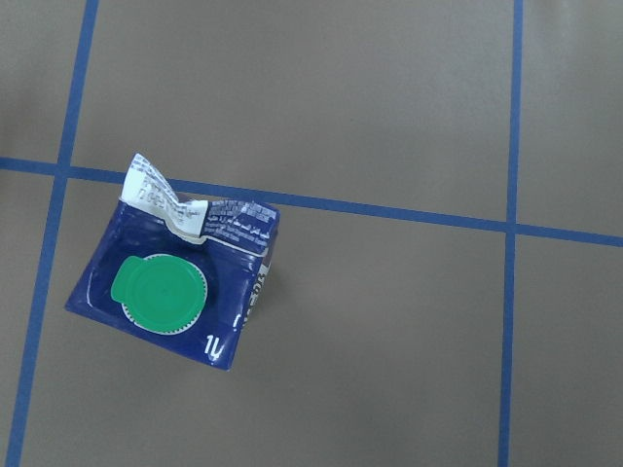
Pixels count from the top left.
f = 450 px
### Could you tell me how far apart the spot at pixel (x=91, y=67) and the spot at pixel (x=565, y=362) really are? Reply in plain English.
The distance separating the spot at pixel (x=91, y=67) and the spot at pixel (x=565, y=362) is roughly 504mm.

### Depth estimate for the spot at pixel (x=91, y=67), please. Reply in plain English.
From the viewpoint of this photo, the spot at pixel (x=91, y=67) is 385mm away.

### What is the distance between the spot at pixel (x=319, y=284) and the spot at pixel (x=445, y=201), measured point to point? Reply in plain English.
The segment joining the spot at pixel (x=319, y=284) and the spot at pixel (x=445, y=201) has a length of 143mm.

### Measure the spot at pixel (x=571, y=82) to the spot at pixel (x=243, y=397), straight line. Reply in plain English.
Straight-line distance, the spot at pixel (x=571, y=82) to the spot at pixel (x=243, y=397): 444mm.

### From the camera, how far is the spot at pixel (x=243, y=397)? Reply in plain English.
As far as I can tell, the spot at pixel (x=243, y=397) is 375mm from the camera.

